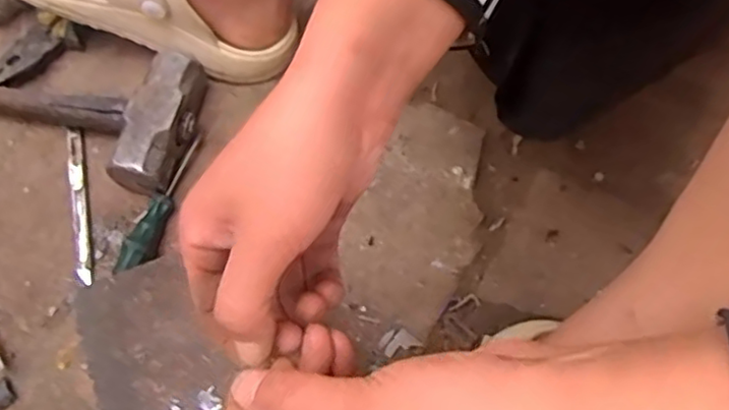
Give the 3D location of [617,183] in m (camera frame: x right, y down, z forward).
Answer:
(0.192, -0.017, 0.521)

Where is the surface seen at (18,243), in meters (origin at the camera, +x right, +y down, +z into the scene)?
(-0.250, 0.028, 0.467)

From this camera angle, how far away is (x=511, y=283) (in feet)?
1.58

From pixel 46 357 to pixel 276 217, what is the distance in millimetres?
279

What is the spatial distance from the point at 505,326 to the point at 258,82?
0.889 ft

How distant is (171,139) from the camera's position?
0.48 metres

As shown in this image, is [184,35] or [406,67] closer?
[406,67]

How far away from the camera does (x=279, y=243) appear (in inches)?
9.67

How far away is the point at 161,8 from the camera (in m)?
0.48

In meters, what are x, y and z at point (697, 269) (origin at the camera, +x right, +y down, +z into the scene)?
(0.121, 0.023, 0.253)

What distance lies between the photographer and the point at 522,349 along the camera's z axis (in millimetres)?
246

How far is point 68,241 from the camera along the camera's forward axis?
1.548 feet

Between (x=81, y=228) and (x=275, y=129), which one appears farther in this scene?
(x=81, y=228)

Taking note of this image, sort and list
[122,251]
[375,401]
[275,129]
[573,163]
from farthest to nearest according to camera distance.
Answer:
[573,163]
[122,251]
[275,129]
[375,401]

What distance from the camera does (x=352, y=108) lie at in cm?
25.6

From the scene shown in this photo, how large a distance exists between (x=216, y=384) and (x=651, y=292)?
23.3cm

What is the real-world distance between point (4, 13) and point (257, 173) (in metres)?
0.43

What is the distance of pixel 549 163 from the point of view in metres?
0.53

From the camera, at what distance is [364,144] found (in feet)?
0.88

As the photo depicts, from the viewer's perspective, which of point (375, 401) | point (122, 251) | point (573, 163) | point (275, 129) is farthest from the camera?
point (573, 163)

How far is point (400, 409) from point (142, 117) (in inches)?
13.07

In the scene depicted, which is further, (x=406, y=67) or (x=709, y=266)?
(x=406, y=67)

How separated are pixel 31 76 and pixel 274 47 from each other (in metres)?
0.20
